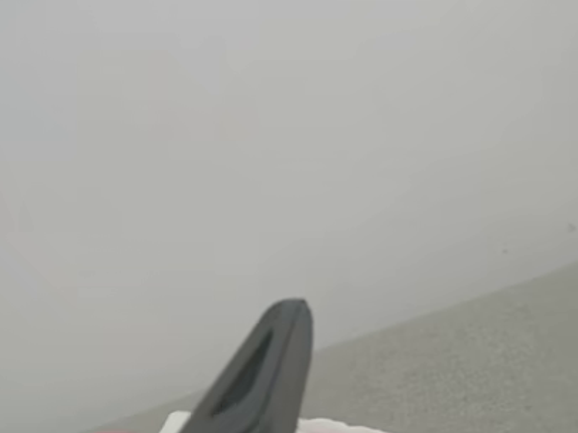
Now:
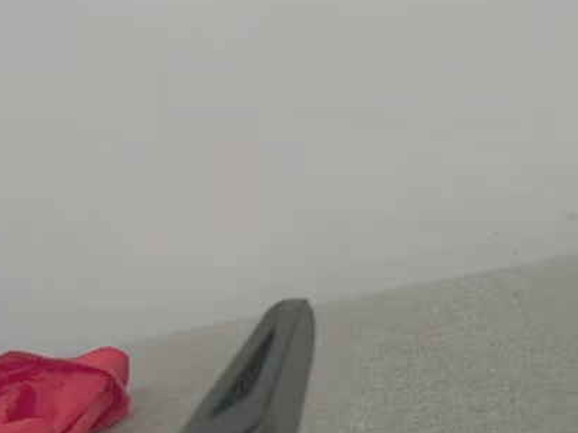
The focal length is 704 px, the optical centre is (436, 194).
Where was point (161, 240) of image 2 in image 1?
[187, 299]
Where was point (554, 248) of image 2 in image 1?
[562, 259]
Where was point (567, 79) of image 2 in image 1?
[551, 97]
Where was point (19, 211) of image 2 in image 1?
[51, 289]
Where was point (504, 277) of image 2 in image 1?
[512, 293]
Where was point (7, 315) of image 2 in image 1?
[51, 389]
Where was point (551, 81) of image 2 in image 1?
[536, 101]
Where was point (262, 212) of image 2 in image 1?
[280, 261]
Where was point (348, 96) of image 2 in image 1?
[346, 141]
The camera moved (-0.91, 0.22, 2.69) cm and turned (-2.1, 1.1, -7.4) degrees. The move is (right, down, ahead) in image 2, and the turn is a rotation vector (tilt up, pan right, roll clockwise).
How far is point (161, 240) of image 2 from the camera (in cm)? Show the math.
In image 1: (187, 299)
Lens distortion: small
Corrected for the turn = (187, 299) rotated by (2.1, -1.1, 7.4) degrees = (163, 240)
Shift in x = 163 - 161 = 2 px, too small to triangulate
Estimated depth: about 59.7 cm
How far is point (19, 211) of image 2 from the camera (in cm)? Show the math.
In image 1: (51, 289)
Lens distortion: small
Corrected for the turn = (51, 289) rotated by (2.1, -1.1, 7.4) degrees = (27, 212)
Shift in x = 27 - 19 = 8 px, too small to triangulate
Estimated depth: about 57.5 cm
